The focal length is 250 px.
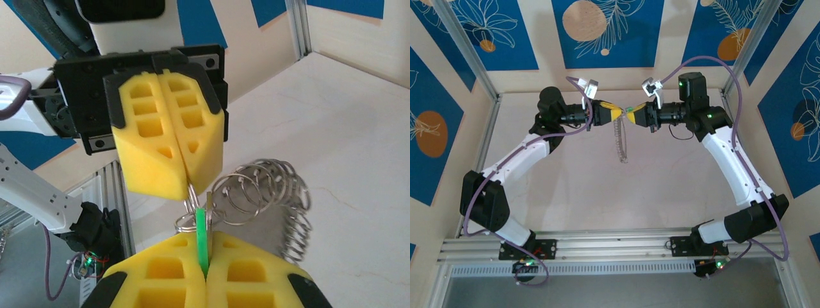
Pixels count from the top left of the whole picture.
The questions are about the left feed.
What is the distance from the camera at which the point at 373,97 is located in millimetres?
571

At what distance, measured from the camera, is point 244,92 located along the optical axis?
0.861m

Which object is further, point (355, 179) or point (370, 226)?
point (355, 179)

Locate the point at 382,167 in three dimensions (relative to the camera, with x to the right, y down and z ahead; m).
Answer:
(0.329, 0.025, 0.460)

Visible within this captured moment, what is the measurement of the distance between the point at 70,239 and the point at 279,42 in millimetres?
787

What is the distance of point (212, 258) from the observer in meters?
0.070

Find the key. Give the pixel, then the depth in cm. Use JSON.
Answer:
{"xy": [203, 233], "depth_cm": 6.9}

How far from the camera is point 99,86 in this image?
0.474 feet

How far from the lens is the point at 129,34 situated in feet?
0.478

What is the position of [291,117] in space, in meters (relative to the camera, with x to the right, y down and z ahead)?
(0.222, -0.094, 0.639)

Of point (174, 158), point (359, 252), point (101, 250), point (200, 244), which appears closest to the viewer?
point (200, 244)

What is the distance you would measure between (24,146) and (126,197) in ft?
1.080

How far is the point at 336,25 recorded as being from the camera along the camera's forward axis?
2.166 feet

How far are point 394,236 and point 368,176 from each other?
0.115m

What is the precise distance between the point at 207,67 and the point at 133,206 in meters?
0.562

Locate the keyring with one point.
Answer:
[266, 186]

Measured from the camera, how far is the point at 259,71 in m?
0.831

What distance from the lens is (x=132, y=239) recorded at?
0.593 meters

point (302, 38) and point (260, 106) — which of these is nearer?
point (260, 106)
